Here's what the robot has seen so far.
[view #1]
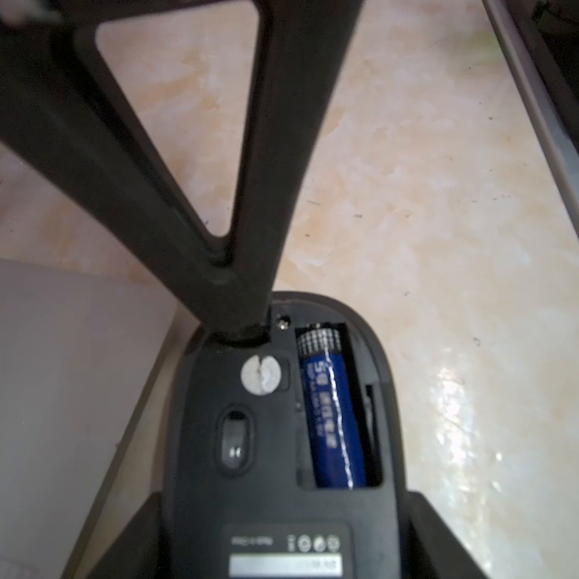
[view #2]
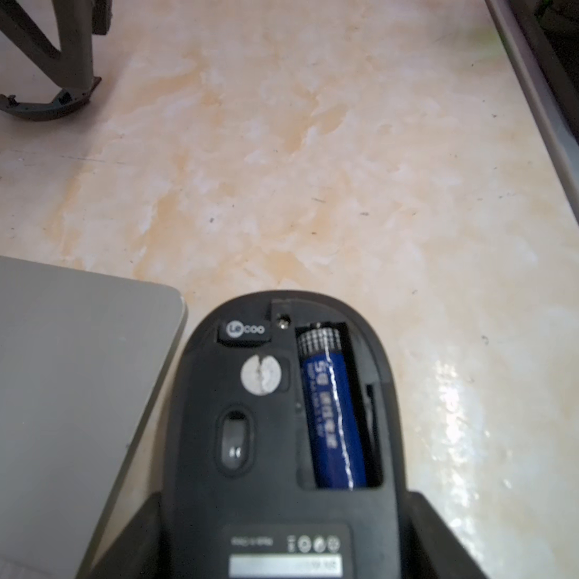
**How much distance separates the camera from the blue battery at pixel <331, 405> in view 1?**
Roughly 0.085 meters

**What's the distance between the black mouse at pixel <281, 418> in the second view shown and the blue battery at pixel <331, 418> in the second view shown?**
Roughly 0.012 meters

